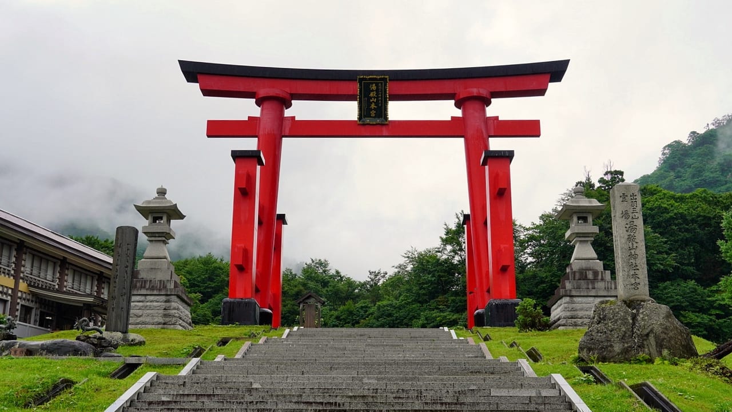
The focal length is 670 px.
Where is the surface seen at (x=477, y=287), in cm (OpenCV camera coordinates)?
(343, 250, 2062)

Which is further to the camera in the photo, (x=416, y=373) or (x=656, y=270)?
(x=656, y=270)

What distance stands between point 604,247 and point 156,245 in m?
18.2

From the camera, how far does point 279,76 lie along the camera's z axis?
70.8 ft

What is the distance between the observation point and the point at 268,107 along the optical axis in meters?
21.3

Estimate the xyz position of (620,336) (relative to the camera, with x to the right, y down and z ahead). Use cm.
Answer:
(415, 212, 1095)

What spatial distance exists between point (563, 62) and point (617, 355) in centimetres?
1283

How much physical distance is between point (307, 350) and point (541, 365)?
4.48m

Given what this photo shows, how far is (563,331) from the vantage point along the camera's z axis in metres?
15.8

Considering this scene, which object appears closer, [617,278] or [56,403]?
[56,403]

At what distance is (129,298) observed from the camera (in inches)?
565

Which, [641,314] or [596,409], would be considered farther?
[641,314]

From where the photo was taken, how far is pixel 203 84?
21.4 metres

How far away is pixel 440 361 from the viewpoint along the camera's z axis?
444 inches

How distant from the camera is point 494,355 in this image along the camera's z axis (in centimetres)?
1241

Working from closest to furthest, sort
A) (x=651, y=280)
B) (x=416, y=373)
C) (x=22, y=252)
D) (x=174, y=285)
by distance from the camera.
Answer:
(x=416, y=373), (x=174, y=285), (x=22, y=252), (x=651, y=280)

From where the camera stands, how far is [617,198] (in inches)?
479

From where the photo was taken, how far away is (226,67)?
2144cm

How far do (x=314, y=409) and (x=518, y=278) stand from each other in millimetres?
21513

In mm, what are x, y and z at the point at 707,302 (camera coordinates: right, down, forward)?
(13265, 3763, 26062)

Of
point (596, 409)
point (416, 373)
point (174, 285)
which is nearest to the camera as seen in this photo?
point (596, 409)

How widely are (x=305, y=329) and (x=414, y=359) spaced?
535 cm

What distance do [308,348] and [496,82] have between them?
1179 centimetres
